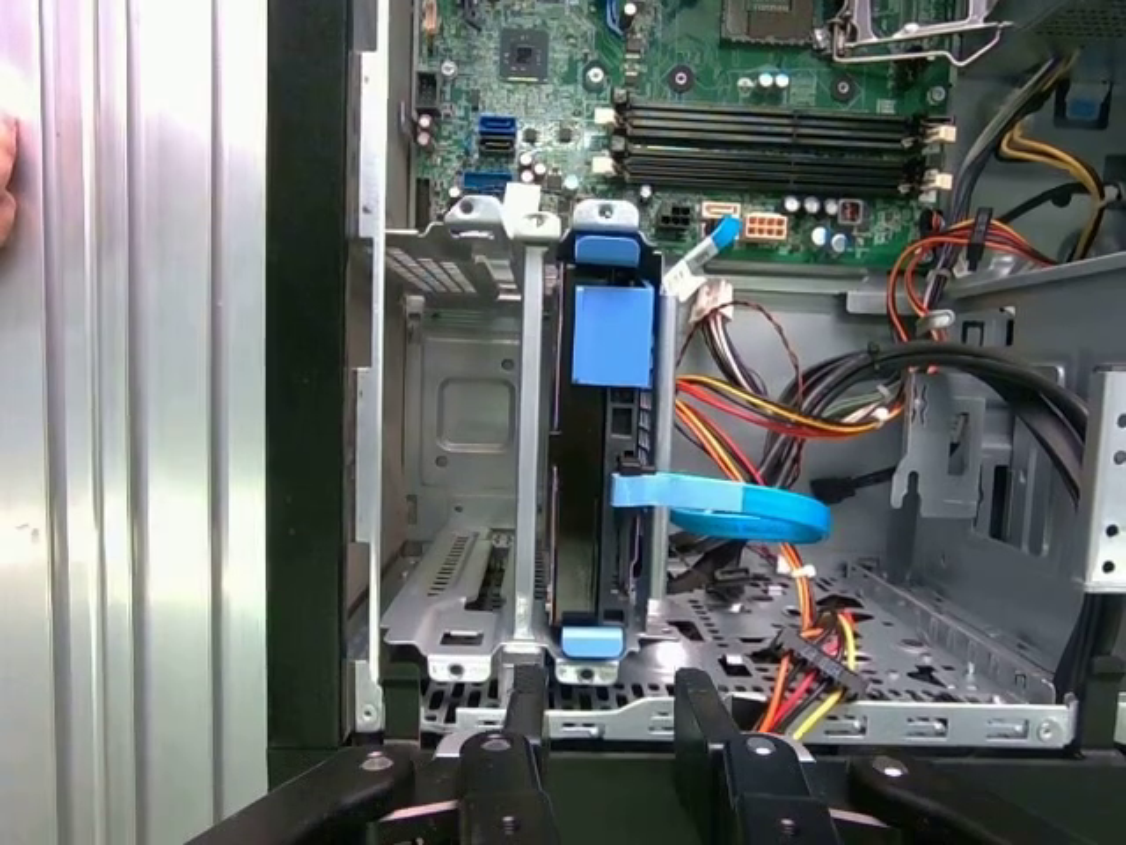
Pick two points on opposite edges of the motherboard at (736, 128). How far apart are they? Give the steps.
Actual span: about 23.7 cm
Edge pixels: (414, 114), (950, 138)
Span in the image = sqrt((950 - 414)^2 + (138 - 114)^2) = 537 px
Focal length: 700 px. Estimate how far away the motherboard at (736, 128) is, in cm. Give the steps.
Depth = focal length * actual span / span in the image = 700 * 23.7 / 537 = 30.9 cm
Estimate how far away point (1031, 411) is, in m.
0.242
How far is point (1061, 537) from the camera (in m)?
0.243
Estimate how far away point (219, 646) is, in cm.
35.3
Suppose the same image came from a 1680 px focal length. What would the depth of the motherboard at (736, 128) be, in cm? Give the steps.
Depth = focal length * actual span / span in the image = 1680 * 23.7 / 537 = 74.1 cm
